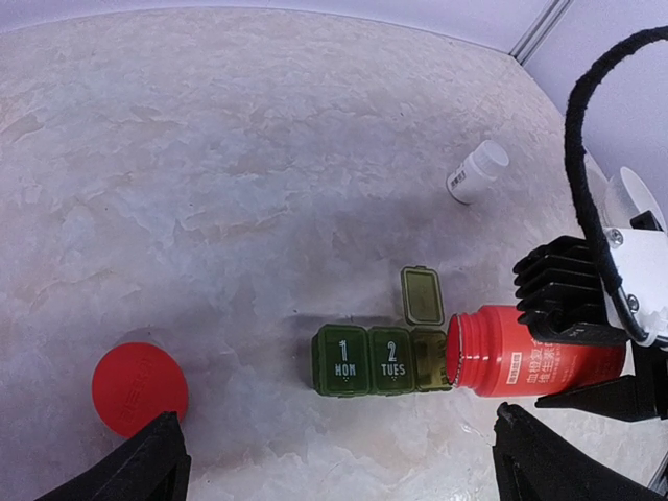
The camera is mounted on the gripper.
Which of the white bottle near x=483, y=166 or the round red cap near x=140, y=383 could a straight wire from the camera reach using the shorter length?
A) the round red cap B) the white bottle

A) the round red cap

If you cropped rows off the bottom of the photo one at a time, which of the white bottle near x=483, y=166 or the glossy red bottle near x=495, y=359 would disappear first?
A) the glossy red bottle B) the white bottle

A) the glossy red bottle

Split the photo with one vertical cut so the glossy red bottle near x=495, y=359 and the round red cap near x=140, y=383 land in different parts: is the round red cap near x=140, y=383 in the left or right part?
A) right B) left

B) left

If a torch held at the camera lights two identical objects, which ends up lit more strongly, the white bottle near x=483, y=166 or the round red cap near x=140, y=383?
A) the round red cap B) the white bottle

A) the round red cap

Sweeping your eyes across this photo in one direction, from which side, left or right, should you start so that the round red cap near x=140, y=383 is seen before the white bottle near x=483, y=166?
A) right B) left

B) left

Using screen coordinates where y increases downward, is the dy needed to move a cursor from the round red cap near x=140, y=383 to the white bottle near x=483, y=166 negative or positive?
A) positive B) negative

B) negative

